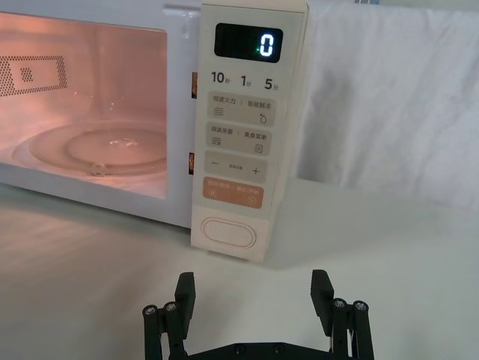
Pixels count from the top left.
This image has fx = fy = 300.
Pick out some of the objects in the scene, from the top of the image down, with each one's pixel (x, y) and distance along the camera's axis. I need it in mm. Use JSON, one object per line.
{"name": "white curtain", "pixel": [391, 106], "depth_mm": 548}
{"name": "white microwave oven", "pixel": [179, 112], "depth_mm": 269}
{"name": "glass turntable plate", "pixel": [105, 148], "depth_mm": 458}

